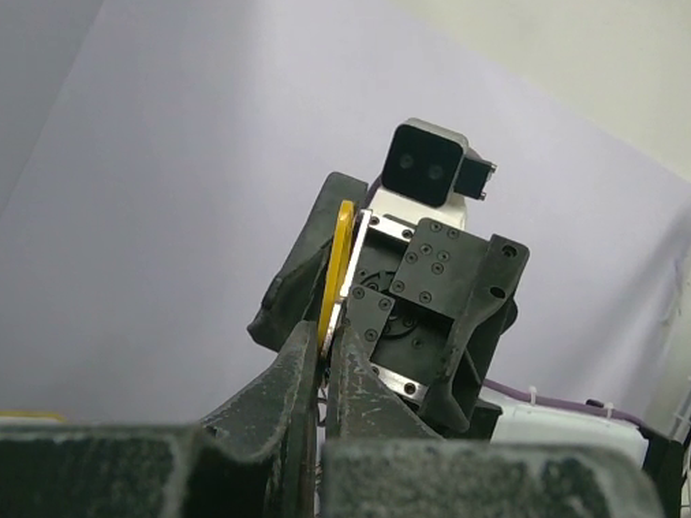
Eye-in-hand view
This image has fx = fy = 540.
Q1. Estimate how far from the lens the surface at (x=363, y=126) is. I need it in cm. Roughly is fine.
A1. 79 centimeters

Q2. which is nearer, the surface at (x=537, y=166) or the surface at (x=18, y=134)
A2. The surface at (x=18, y=134)

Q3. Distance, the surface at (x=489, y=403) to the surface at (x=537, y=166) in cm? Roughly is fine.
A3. 55 centimeters

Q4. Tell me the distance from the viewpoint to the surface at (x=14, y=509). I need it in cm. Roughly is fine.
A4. 3 centimeters

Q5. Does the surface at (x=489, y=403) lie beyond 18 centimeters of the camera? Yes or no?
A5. Yes

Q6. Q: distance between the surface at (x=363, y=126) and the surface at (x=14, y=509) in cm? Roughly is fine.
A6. 78 centimeters

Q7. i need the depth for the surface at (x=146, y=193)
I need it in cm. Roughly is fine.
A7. 76 centimeters

